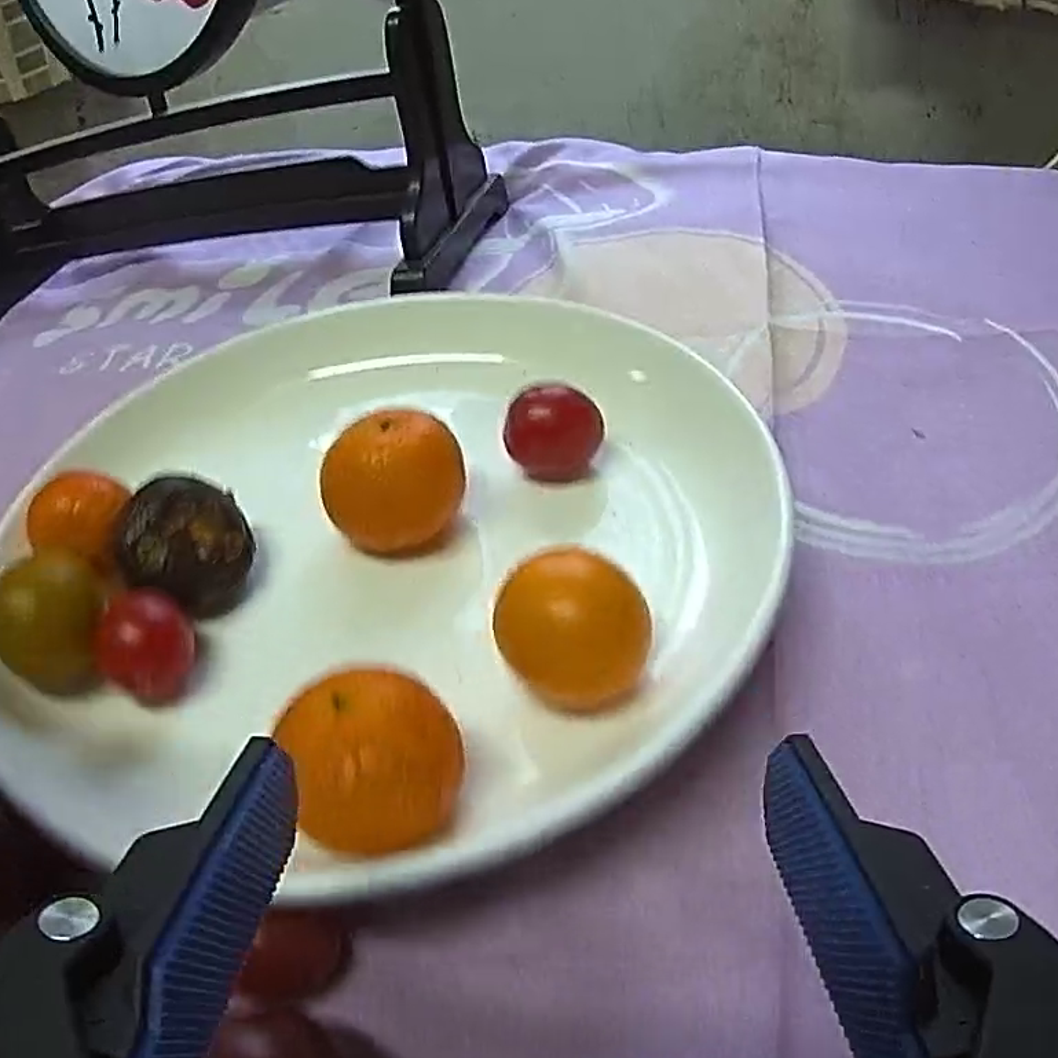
Which is further into the scene, the white oval plate or the small orange at pixel 570,623? Answer in JSON.
Answer:
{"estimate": "white oval plate"}
Hey, how wide's the small orange at pixel 570,623 in metres? Answer in JSON.
Answer:
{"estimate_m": 0.040}
What is the depth value of the black stand at pixel 440,201 in metres? Answer in JSON.
Answer:
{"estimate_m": 0.411}
